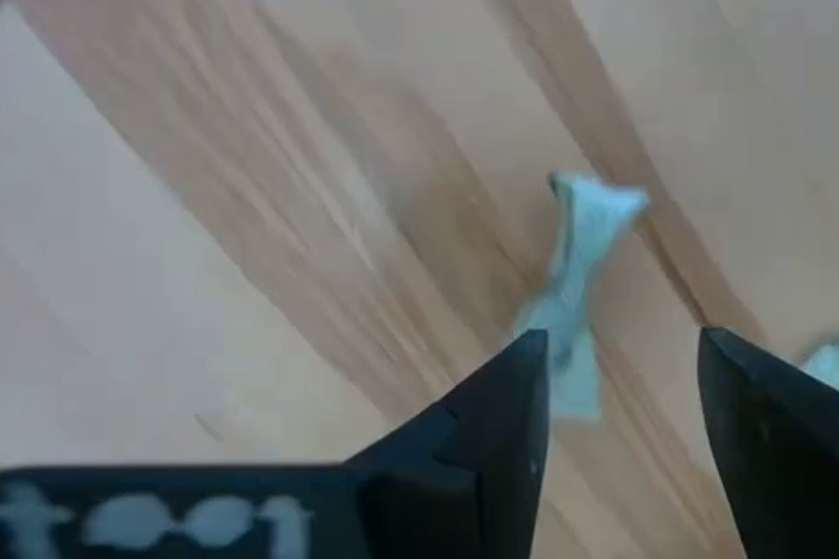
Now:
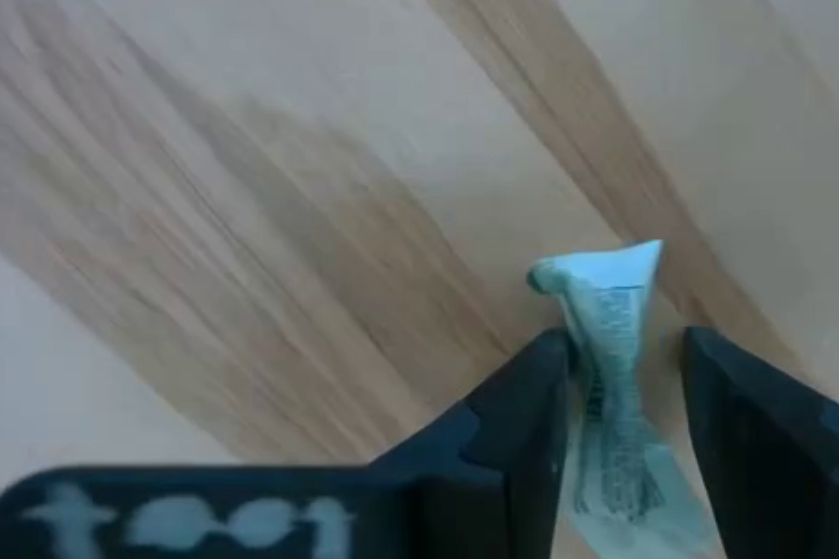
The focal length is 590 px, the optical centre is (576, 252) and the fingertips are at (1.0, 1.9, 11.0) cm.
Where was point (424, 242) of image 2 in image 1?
[459, 167]
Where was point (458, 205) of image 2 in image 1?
[487, 142]
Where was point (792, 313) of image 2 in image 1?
[727, 248]
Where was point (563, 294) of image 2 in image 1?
[567, 201]
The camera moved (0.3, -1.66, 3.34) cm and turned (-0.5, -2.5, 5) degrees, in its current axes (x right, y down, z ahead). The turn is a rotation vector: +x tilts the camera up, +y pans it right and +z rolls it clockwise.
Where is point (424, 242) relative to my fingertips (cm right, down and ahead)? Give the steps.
Same point in image 1: (459, 167)
Lens distortion: small
Corrected for the turn = (459, 167) rotated by (0.5, 2.5, -5) degrees = (478, 172)
Disparity in y = 172 - 242 = -70 px
Pixels from centre = 172 - 252 = -80 px
Depth = (focal length * move down - pixels from centre * move ahead) / disparity = (590 * (-1.66) - (-80) * 3.34) / (-70) = (-979.4 - (-267.2)) / (-70) = -712.2 / (-70) = 10.2 cm
Right of the camera = (x - centre x) * depth / focal length = (424 - 576) * 10.2 / 590 = -2.6 cm
Down from the camera = (y - centre y) * depth / focal length = (242 - 252) * 10.2 / 590 = -0.2 cm
Offset = (right, down, depth) - fingertips = (-2.6, -0.2, 10.2) - (1.0, 1.9, 11.0) = (-3.6, -2.1, -0.8) cm
Between the fingers? no
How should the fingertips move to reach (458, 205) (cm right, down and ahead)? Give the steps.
Same point in image 1: (487, 142)
Lens distortion: small
Corrected for the turn = (487, 142) rotated by (0.5, 2.5, -5) degrees = (504, 144)
Disparity in y = 144 - 205 = -61 px
Pixels from centre = 144 - 252 = -108 px
Depth = (focal length * move down - pixels from centre * move ahead) / disparity = (590 * (-1.66) - (-108) * 3.34) / (-61) = (-979.4 - (-360.72)) / (-61) = -618.68 / (-61) = 10.1 cm
Right of the camera = (x - centre x) * depth / focal length = (458 - 576) * 10.1 / 590 = -2.0 cm
Down from the camera = (y - centre y) * depth / focal length = (205 - 252) * 10.1 / 590 = -0.8 cm
Offset = (right, down, depth) - fingertips = (-2.0, -0.8, 10.1) - (1.0, 1.9, 11.0) = (-3.0, -2.7, -0.9) cm
Between the fingers? no
